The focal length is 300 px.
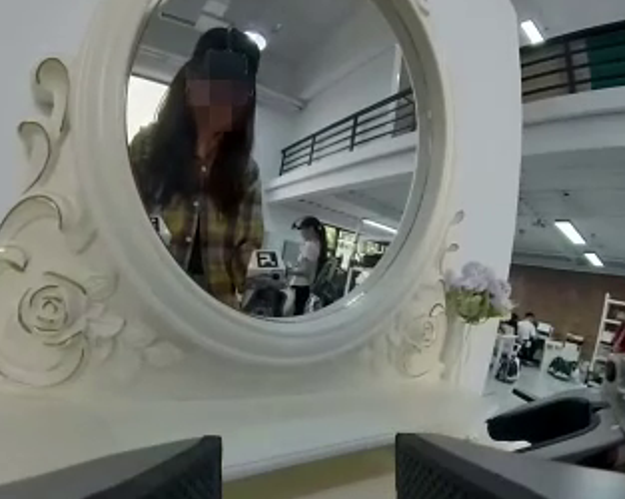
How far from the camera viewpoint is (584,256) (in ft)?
13.125

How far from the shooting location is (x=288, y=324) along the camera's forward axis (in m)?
0.363

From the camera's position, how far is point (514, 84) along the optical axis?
0.762m

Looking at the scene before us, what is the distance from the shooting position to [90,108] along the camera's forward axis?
8.99 inches

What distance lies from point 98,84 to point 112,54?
3.3 cm

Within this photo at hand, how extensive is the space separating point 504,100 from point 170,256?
87.1 cm

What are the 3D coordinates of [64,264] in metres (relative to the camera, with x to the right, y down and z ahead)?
(-0.226, 0.007, 0.229)

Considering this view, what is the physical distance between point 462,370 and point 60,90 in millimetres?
741

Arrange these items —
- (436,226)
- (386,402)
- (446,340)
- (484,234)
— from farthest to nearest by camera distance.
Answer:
1. (484,234)
2. (446,340)
3. (436,226)
4. (386,402)

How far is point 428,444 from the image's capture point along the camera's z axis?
2.88 inches

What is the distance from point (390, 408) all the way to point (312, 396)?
0.112 meters

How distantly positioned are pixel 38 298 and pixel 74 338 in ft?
0.164

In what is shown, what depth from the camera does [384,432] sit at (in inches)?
11.92

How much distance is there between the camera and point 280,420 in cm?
29.4

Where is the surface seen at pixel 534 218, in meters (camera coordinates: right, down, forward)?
(3.136, -0.518, 3.770)

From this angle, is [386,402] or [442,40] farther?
[442,40]

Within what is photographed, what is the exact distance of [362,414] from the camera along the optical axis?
343 millimetres

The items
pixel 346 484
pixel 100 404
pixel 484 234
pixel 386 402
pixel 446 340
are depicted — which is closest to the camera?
pixel 100 404

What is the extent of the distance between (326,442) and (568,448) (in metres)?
0.213

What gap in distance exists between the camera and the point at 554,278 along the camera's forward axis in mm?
4672

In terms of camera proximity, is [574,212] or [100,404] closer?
[100,404]

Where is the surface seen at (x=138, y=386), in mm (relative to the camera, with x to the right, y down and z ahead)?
(-183, 139, 266)

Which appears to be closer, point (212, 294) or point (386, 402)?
point (212, 294)
